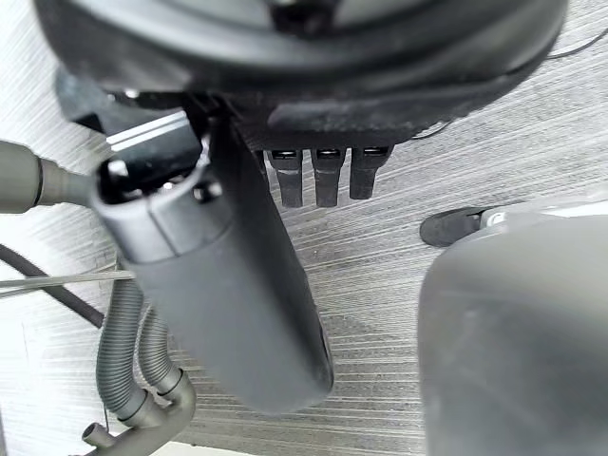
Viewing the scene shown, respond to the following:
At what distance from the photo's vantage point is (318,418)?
2.341 ft

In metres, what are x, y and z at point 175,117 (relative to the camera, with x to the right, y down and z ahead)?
(-0.024, -0.021, 0.052)

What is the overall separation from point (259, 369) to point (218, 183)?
1.78 inches

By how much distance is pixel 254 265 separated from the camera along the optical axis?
0.197 feet

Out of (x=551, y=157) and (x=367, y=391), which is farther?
(x=367, y=391)

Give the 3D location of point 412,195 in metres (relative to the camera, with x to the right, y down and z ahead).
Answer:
(0.221, -0.082, 0.611)

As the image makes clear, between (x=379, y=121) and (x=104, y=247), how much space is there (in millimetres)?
1146

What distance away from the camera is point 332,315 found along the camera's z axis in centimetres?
69.0

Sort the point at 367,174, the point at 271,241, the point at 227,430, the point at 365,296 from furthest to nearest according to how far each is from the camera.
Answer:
1. the point at 227,430
2. the point at 365,296
3. the point at 367,174
4. the point at 271,241

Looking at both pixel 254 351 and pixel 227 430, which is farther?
pixel 227 430

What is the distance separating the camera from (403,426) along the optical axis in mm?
641

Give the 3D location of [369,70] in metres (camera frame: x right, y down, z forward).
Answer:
(0.010, -0.027, 0.047)

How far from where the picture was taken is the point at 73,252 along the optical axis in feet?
3.436

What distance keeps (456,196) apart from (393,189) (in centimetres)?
12.4

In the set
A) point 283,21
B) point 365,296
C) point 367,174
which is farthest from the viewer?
point 365,296

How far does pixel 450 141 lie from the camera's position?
57.8 centimetres

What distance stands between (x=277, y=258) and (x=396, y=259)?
0.600m

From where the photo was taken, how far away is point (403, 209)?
0.620m

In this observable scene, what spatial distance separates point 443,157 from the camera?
58.4cm

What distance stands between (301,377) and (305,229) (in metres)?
0.641

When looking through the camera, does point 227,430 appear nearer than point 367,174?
No

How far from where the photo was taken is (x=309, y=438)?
725mm

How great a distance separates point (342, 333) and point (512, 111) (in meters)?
0.576
